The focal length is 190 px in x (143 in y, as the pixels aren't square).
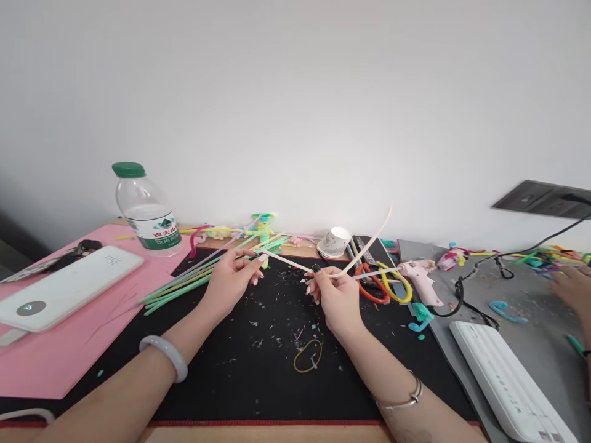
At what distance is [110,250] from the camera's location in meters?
0.335

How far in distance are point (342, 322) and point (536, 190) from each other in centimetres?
52.1

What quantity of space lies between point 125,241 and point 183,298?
0.210 metres

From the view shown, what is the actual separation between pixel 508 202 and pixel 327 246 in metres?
0.418

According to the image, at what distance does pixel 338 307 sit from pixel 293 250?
21.8cm

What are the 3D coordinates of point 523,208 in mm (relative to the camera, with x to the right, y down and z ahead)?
(518, -41, 427)

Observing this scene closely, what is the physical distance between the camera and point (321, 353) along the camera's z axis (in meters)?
0.271

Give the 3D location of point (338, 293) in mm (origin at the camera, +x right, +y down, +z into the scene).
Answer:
(62, 136, 273)

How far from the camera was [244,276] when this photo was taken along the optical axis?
29.2 cm

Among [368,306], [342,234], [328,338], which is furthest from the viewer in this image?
[342,234]

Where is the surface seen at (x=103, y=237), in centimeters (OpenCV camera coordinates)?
(-39.3, 4.3, 41.0)

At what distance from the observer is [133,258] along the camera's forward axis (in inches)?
13.50

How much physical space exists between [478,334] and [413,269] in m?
0.149

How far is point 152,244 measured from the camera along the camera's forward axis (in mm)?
347

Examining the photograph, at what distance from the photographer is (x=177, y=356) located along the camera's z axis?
0.678 feet

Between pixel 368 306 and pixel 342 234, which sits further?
pixel 342 234

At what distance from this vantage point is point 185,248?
0.424 m

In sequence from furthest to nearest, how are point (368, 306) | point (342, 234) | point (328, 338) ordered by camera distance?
point (342, 234) → point (368, 306) → point (328, 338)

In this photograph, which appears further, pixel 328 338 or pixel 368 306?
pixel 368 306

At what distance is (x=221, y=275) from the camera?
28.3cm

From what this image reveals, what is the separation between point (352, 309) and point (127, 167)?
0.393 metres

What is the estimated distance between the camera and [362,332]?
0.248 meters
